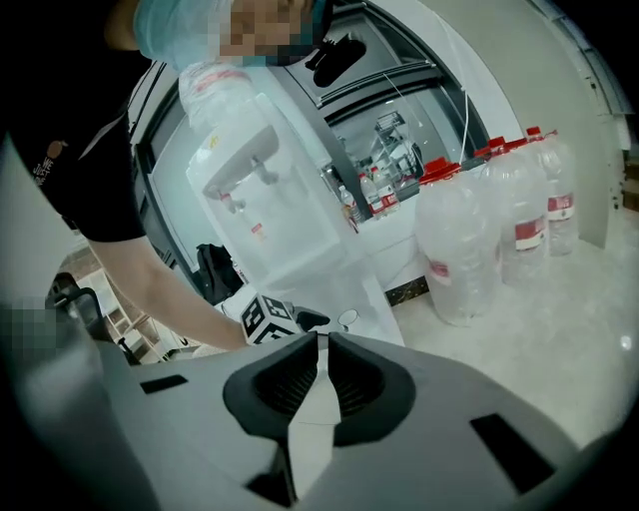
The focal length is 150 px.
<question>Depth-wise, how much farther is point (188, 212) than point (250, 194) in millimetres? Digits only.</question>
<answer>795</answer>
<question>Which is nearer to the camera, would you say: point (376, 241) or point (253, 131)?</question>
<answer>point (253, 131)</answer>
<question>From the viewpoint of this shot, is point (343, 217) under 600 millimetres away? Reply YES or NO.</question>
<answer>YES</answer>
